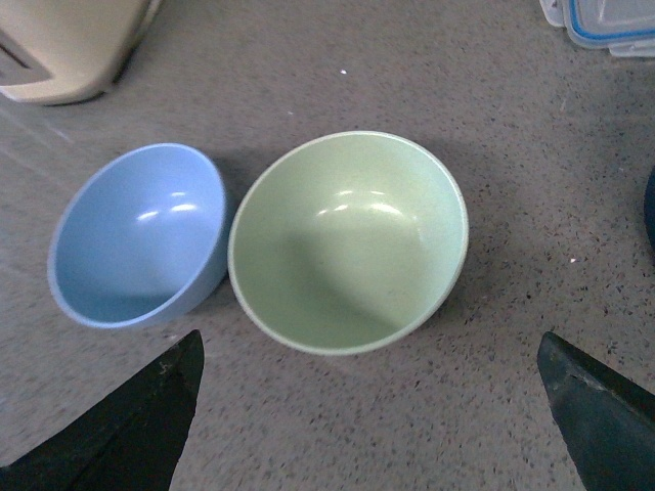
Question: Say the depth of pixel (503, 250). Answer in mm.
Answer: 252

Question: How far is pixel (137, 262) from where the picture was taken in mm?
Answer: 313

Question: what is distance of pixel (272, 215) to the camera
Answer in mm.
Answer: 263

Question: What's the camera depth reading for pixel (607, 205) in mm?
Answer: 245

